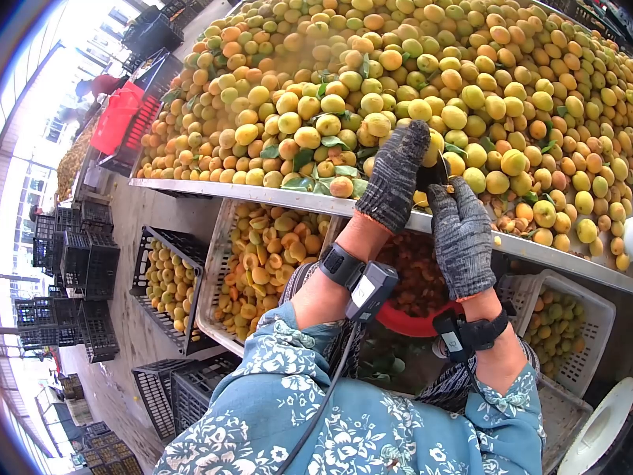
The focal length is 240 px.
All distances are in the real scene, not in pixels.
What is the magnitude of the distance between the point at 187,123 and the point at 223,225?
323 millimetres

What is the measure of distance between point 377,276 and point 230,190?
0.34 m

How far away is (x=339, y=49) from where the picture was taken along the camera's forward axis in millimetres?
420

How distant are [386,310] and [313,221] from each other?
296mm

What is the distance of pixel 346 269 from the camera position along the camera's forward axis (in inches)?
10.47

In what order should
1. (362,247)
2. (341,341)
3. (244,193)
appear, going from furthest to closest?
1. (244,193)
2. (341,341)
3. (362,247)

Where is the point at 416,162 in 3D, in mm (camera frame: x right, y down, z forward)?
(99, -78, 223)

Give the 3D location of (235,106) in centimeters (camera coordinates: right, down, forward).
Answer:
(-19.7, -30.9, 49.2)

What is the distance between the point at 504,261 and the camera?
609 mm

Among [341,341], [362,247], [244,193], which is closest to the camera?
[362,247]

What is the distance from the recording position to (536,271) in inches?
20.55

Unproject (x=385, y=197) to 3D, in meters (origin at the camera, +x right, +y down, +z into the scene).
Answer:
(0.068, -0.040, 0.234)

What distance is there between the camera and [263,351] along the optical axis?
0.839ft

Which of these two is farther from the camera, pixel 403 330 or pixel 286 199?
pixel 403 330

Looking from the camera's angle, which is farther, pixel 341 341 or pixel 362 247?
pixel 341 341

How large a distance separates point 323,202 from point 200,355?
103.0 cm

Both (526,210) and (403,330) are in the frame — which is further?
(403,330)

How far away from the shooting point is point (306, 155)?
1.382 feet

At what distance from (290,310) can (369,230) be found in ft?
0.44

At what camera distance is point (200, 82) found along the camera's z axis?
0.52 metres

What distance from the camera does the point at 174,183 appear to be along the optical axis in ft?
1.72

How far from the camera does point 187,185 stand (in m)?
0.50

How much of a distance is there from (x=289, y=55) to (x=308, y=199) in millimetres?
430
